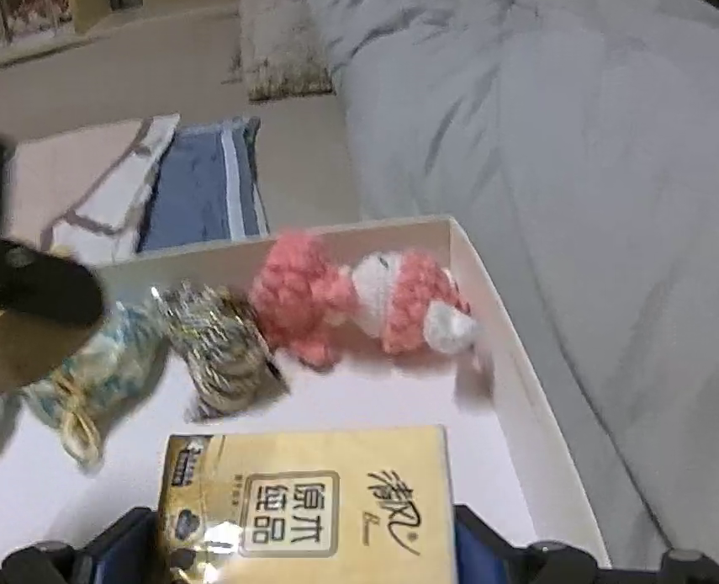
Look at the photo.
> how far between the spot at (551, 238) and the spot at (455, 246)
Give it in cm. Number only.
7.8
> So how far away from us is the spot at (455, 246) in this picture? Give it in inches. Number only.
13.9
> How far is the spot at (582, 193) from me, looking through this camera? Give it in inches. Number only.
10.9
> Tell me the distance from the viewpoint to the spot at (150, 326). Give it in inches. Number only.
13.2
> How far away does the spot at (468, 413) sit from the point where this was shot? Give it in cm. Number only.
29.6
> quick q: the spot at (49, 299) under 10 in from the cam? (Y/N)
Y.
